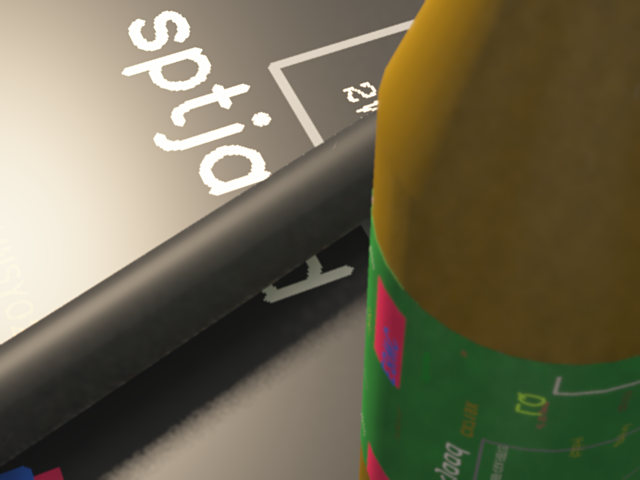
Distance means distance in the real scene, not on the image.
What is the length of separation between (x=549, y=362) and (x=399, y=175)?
0.037 metres

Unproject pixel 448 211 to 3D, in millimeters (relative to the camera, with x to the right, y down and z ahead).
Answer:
(18, -4, 173)

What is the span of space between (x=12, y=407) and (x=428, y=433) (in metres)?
0.115

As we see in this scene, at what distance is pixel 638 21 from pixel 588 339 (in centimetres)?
5.2

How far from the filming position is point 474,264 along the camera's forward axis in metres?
0.175

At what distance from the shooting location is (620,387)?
19.4 cm

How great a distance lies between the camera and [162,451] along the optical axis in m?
0.307

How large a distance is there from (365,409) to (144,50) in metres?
0.188

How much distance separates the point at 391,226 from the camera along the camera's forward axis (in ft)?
0.622

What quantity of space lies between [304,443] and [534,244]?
15.2cm

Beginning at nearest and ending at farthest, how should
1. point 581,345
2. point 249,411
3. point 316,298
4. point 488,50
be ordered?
1. point 488,50
2. point 581,345
3. point 249,411
4. point 316,298

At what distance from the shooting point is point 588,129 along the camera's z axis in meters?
0.157

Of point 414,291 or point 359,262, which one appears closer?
point 414,291

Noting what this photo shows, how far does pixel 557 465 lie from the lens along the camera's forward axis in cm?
21.2

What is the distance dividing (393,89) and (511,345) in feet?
0.138

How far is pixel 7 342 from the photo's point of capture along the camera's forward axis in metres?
0.299

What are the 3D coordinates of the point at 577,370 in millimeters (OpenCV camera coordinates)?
(39, 20, 187)

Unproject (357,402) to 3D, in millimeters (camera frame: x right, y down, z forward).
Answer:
(10, 41, 315)

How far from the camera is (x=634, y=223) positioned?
164 millimetres

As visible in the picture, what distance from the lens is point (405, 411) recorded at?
0.720 ft

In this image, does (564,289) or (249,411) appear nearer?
(564,289)

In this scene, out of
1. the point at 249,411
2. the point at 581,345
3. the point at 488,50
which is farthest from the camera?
the point at 249,411

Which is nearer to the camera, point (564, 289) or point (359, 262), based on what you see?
point (564, 289)
